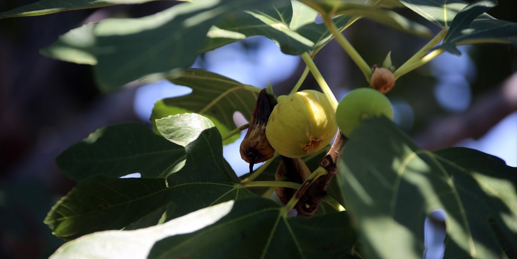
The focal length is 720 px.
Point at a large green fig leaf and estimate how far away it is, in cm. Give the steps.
Pixel: (152, 192)
Endpoints: (51, 227), (221, 157)
Apparent size = √((221 - 51)² + (227 - 157)²) = 184 px
True size ≈ 11.3 cm
Distance = focal length · true size / apparent size = 720 · 11.3 / 184 = 44.2 cm
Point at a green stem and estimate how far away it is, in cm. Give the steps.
Pixel: (348, 47)
Endpoints: (323, 16), (371, 77)
Apparent size = √((371 - 323)² + (77 - 16)²) = 78 px
True size ≈ 4.4 cm
Distance = focal length · true size / apparent size = 720 · 4.4 / 78 = 40.6 cm
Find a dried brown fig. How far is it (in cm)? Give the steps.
Pixel: (258, 132)
Endpoints: (251, 171), (265, 88)
Apparent size = √((265 - 251)² + (171 - 88)²) = 84 px
True size ≈ 5.3 cm
Distance = focal length · true size / apparent size = 720 · 5.3 / 84 = 45.4 cm
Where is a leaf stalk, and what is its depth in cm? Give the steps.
Pixel: (320, 79)
Endpoints: (303, 53), (336, 107)
Apparent size = √((336 - 303)² + (107 - 53)²) = 63 px
True size ≈ 4.0 cm
Distance = focal length · true size / apparent size = 720 · 4.0 / 63 = 45.7 cm
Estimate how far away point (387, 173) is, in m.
0.357
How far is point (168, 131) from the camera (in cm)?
46.0
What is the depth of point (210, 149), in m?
0.454
